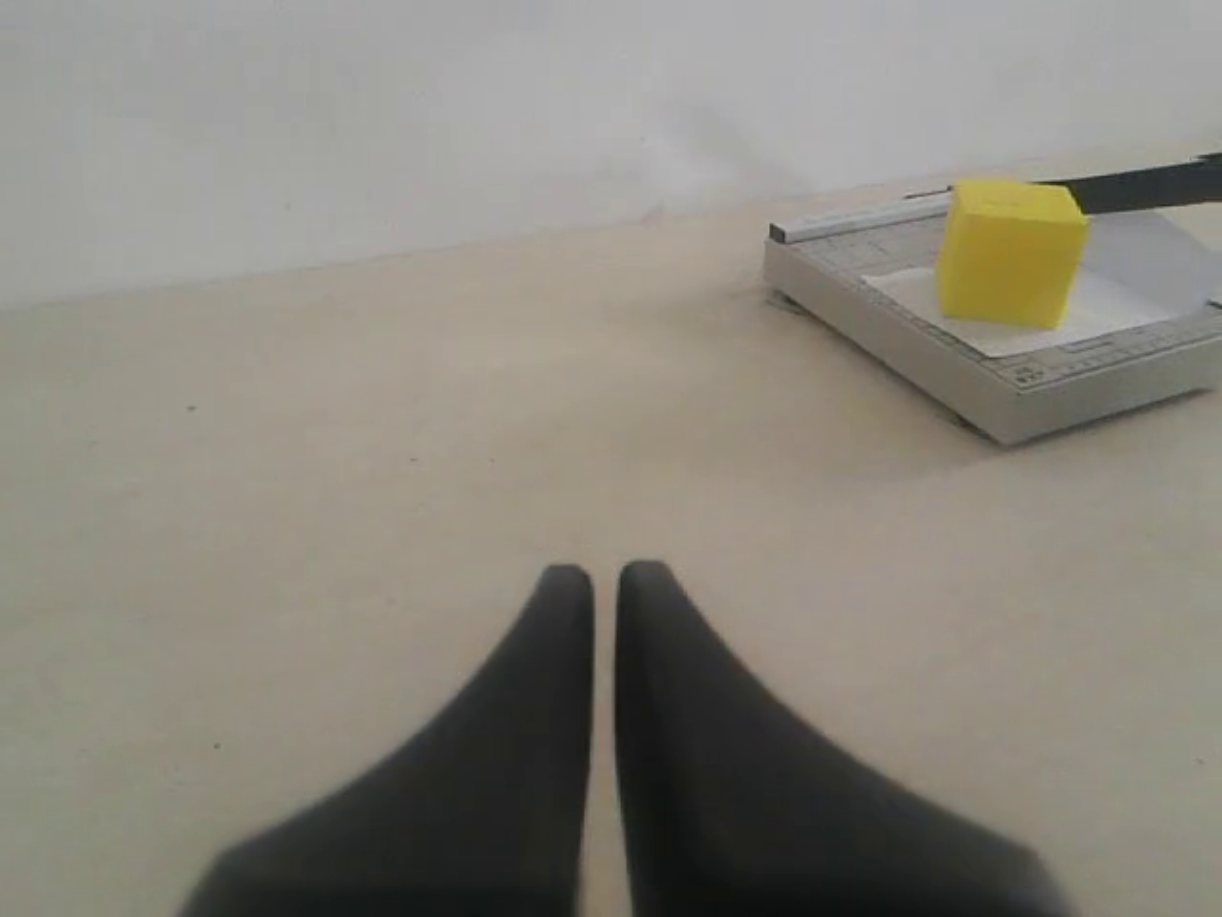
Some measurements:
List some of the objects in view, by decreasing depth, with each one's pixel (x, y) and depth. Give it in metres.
gray paper cutter: [820, 264]; 0.578 m
white paper sheet: [1096, 306]; 0.529 m
yellow cube: [1011, 253]; 0.491 m

